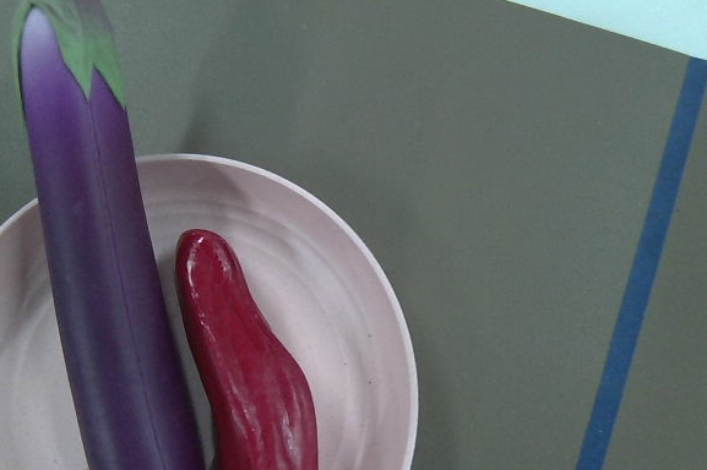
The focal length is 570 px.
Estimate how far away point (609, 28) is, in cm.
27.0
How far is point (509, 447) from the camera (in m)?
0.238
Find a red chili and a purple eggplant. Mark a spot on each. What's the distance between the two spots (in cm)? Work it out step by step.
Red chili: pixel (255, 421), depth ≈ 20.8 cm
Purple eggplant: pixel (108, 337), depth ≈ 20.4 cm
Difference across the image ≈ 6.1 cm
Depth difference = 20.8 - 20.4 = 0.4 cm
Straight-line distance = √(difference across the image² + depth difference²) = √(6.1² + 0.4²) = 6.1 cm
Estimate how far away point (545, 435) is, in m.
0.238
